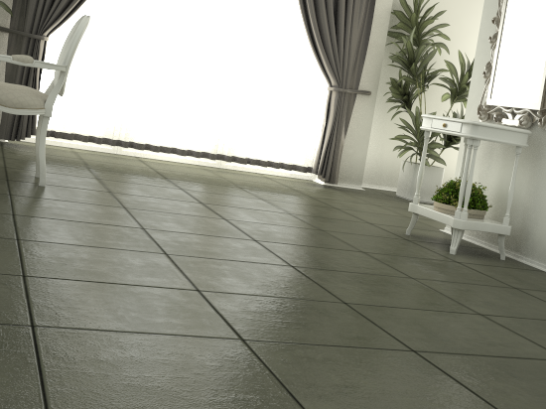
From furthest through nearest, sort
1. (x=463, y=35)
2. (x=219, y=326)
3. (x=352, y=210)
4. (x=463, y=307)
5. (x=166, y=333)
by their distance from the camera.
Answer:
(x=463, y=35)
(x=352, y=210)
(x=463, y=307)
(x=219, y=326)
(x=166, y=333)

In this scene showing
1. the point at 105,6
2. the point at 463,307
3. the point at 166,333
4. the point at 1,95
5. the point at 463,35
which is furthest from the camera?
the point at 463,35

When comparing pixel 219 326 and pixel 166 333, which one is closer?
pixel 166 333

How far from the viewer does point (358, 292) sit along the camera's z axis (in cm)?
368

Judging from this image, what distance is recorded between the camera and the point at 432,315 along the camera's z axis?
3471 millimetres

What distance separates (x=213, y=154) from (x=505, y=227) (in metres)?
3.45

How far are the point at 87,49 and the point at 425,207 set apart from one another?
3.56 m

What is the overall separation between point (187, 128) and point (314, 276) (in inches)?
170

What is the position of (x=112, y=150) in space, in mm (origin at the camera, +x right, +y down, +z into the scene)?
(-1481, -503, 8132)

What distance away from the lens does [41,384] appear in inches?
81.2

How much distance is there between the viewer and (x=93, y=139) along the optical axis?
780 centimetres

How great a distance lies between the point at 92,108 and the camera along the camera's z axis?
768 cm

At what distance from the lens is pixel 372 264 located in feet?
14.5

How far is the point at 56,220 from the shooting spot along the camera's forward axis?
4.19 meters

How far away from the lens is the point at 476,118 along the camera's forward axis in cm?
608

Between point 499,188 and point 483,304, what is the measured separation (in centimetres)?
202

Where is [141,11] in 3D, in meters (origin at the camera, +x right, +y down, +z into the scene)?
(-1.17, -1.72, 7.73)

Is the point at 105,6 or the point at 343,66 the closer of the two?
the point at 105,6

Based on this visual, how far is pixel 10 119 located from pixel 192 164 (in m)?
1.79

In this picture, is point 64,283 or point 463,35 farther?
point 463,35

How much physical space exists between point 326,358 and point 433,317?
925mm

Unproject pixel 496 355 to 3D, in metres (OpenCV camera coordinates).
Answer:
(0.76, 0.51, 3.00)

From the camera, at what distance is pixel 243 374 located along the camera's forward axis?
2.37m
